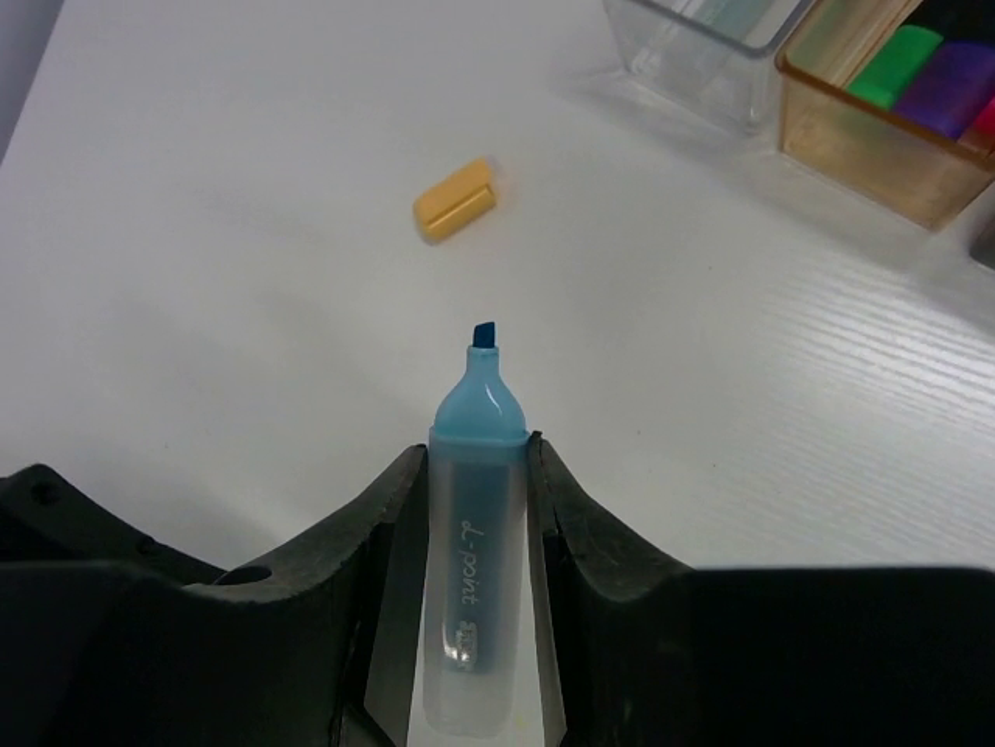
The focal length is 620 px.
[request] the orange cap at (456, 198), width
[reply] 2.4 centimetres
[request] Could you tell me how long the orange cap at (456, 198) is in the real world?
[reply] 4.3 centimetres
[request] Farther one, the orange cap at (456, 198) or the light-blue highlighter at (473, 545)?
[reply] the orange cap
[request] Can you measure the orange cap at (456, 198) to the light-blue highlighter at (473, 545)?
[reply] 19.9 centimetres
